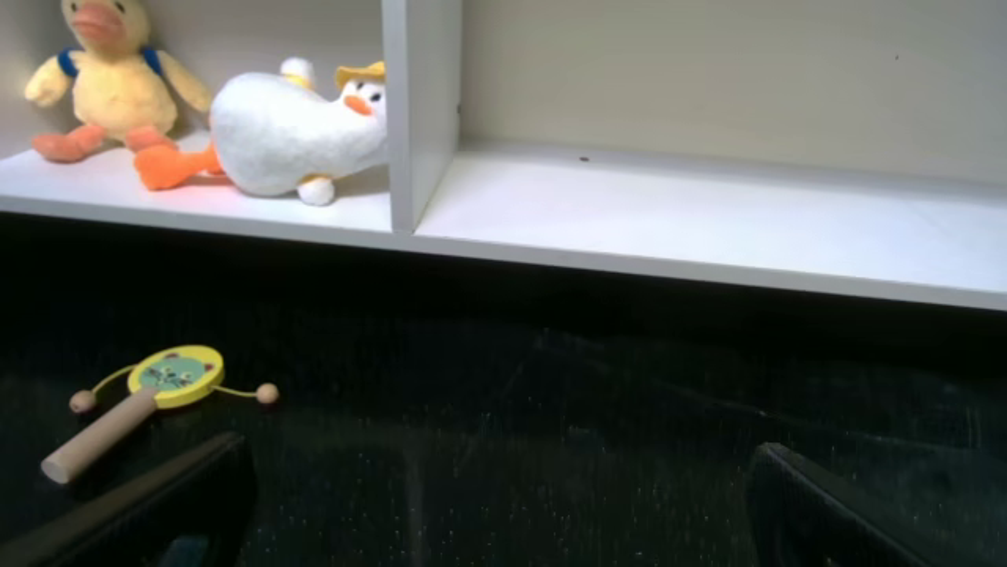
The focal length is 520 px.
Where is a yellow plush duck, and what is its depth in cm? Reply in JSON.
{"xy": [104, 84], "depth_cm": 37.6}
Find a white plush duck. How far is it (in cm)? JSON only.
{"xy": [299, 133], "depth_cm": 32.0}
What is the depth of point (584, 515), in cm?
26.1
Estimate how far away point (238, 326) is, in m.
0.369
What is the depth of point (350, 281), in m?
0.429
